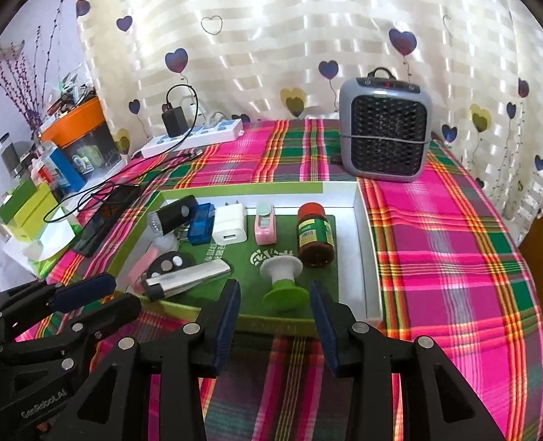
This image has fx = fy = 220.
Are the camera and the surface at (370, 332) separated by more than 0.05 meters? Yes
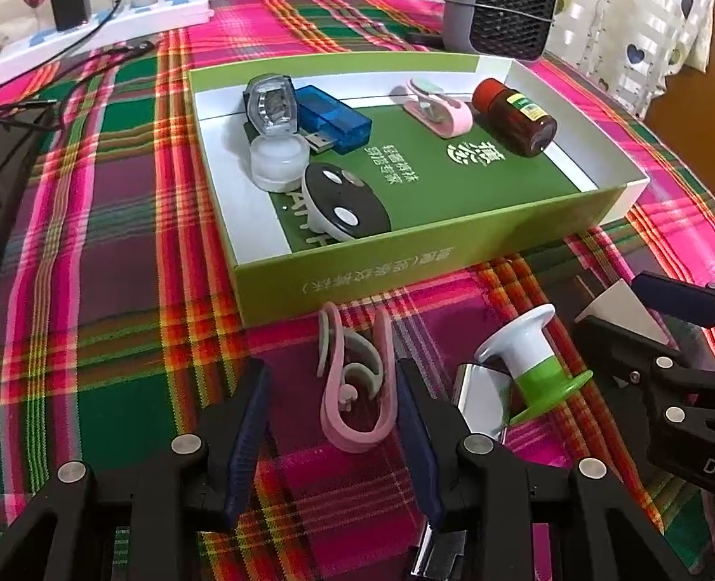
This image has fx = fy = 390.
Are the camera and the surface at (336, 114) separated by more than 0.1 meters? Yes
